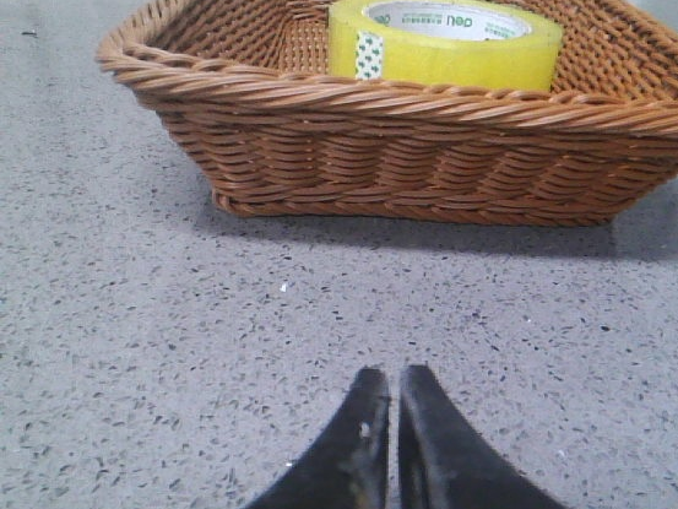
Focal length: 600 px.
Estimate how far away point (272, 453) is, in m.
0.16
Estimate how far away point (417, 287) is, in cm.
22.4
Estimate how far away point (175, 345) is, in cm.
18.9
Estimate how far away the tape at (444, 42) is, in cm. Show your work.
Real size: about 10.6 cm
Edge pixels: (329, 34), (559, 48)
Size in pixels = sqrt((559 - 329)^2 + (48 - 34)^2) = 230 px
Distance = focal length * real size / size in pixels = 600 * 10.6 / 230 = 27.7 cm
